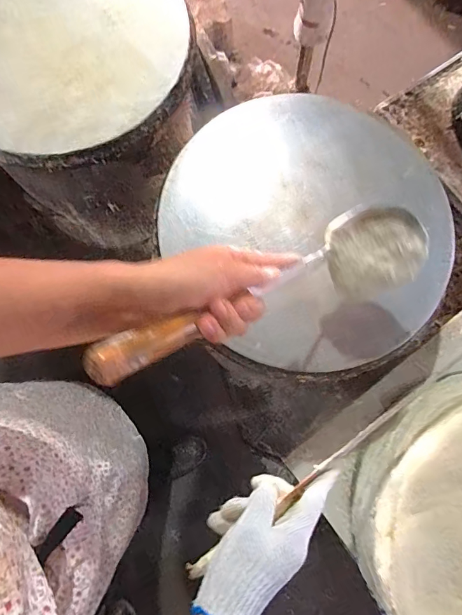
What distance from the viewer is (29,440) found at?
46.1 centimetres

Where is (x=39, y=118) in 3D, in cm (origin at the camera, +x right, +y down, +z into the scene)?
(-26.5, -26.2, 57.1)

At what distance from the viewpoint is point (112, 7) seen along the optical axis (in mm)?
598

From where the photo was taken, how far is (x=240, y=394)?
1.342m

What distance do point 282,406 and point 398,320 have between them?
34.40 inches

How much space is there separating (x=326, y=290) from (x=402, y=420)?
230mm

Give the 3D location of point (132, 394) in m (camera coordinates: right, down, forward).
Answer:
(-0.316, 0.279, 1.318)

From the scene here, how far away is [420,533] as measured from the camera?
0.487m

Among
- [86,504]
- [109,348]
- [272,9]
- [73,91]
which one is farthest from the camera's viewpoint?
[272,9]

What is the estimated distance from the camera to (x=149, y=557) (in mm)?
1318

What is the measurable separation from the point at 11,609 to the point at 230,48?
180.2cm

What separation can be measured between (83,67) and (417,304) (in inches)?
21.86

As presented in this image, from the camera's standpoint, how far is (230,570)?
1.171 feet

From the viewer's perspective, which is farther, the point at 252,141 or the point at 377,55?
the point at 377,55

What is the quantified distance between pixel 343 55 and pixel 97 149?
59.90 inches

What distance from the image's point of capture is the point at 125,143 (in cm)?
57.8

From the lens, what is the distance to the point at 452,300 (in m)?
0.761

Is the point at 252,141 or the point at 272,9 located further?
the point at 272,9

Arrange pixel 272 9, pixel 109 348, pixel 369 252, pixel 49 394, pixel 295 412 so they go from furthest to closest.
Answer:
pixel 272 9
pixel 295 412
pixel 49 394
pixel 369 252
pixel 109 348

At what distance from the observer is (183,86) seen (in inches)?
23.62

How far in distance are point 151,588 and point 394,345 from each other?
121.1 cm

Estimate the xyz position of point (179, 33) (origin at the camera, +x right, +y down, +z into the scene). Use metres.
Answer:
(-0.073, -0.393, 0.591)

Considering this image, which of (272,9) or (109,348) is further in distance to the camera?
(272,9)
